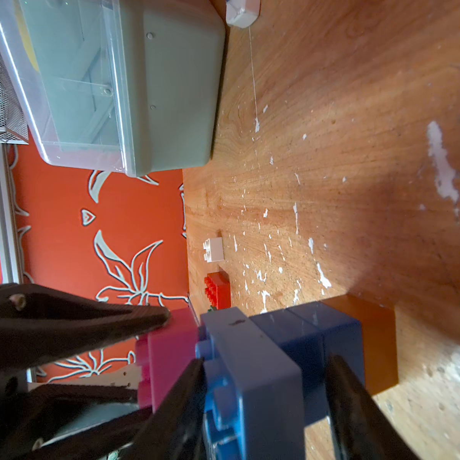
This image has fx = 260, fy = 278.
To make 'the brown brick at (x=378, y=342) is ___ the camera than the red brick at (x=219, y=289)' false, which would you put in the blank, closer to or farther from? farther from
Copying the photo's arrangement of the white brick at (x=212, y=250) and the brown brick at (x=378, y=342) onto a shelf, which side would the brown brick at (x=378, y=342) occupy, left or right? right
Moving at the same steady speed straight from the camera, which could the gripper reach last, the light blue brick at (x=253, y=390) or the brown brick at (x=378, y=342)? the brown brick
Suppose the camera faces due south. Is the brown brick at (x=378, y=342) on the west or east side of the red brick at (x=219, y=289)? west
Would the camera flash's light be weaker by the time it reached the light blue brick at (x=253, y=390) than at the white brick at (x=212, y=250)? no
